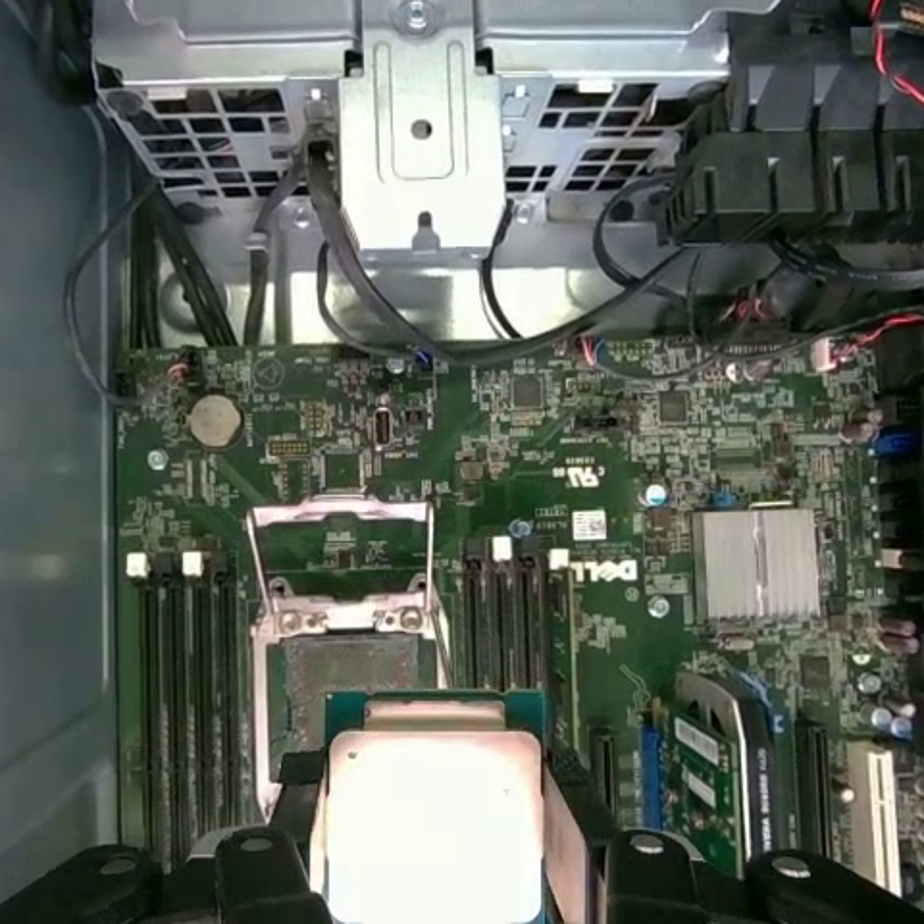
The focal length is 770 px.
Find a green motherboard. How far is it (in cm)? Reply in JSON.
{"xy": [597, 499], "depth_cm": 30.0}
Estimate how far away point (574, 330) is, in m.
0.297
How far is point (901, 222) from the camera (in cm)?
24.2
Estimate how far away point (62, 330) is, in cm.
25.6
